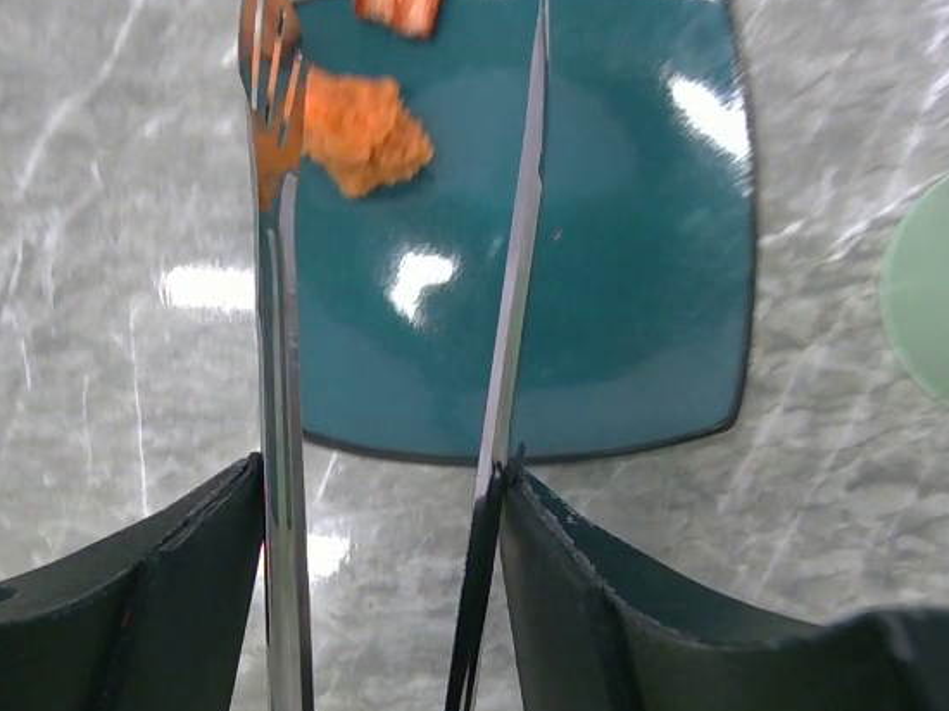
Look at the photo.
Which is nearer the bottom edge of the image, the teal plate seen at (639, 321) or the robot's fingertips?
The robot's fingertips.

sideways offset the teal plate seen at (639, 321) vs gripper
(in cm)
9.2 centimetres to the right.

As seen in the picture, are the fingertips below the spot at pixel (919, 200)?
Yes.

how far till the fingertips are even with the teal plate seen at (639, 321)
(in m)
About 0.105 metres.

